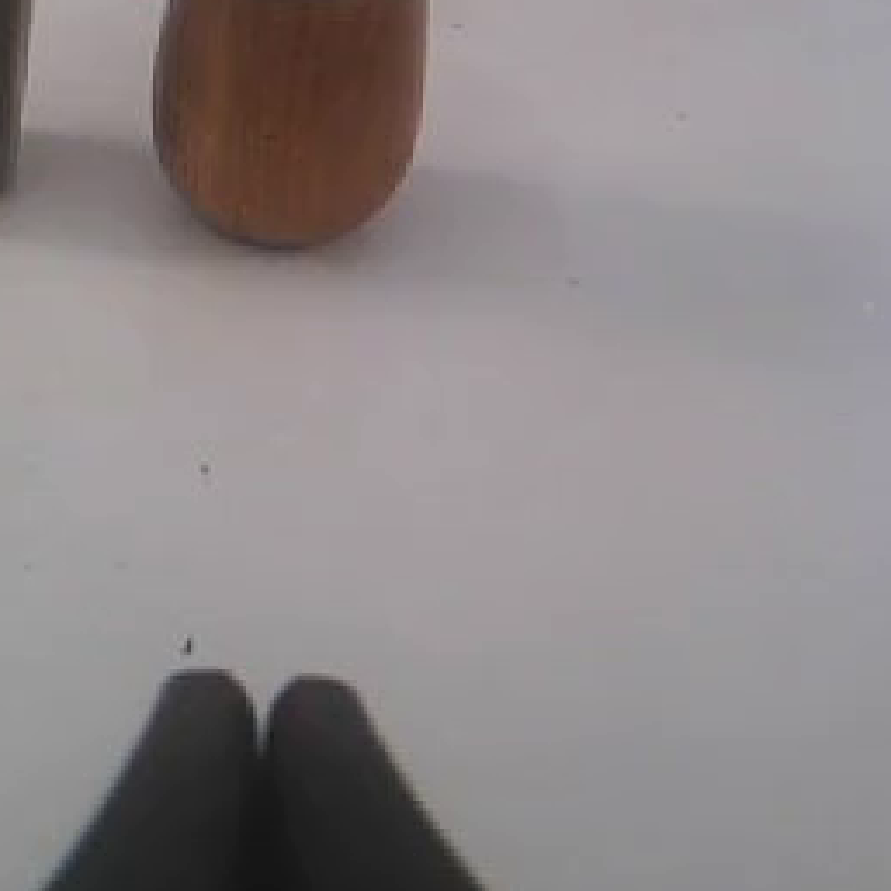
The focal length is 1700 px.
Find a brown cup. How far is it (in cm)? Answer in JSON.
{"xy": [289, 67], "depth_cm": 44.6}
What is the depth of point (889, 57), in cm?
64.6
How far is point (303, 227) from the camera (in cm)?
47.7
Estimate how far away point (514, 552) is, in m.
0.392
